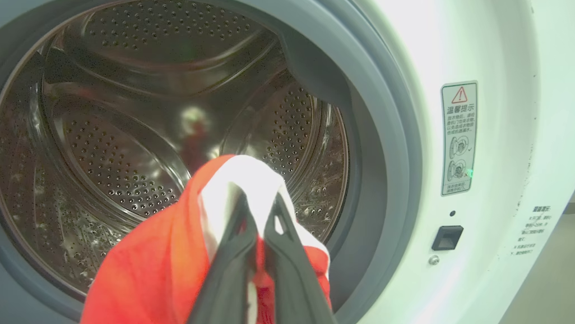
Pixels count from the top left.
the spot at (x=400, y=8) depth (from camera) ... 14.4 centimetres
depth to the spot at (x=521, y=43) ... 15.9 centimetres
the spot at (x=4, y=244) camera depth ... 18.4 centimetres
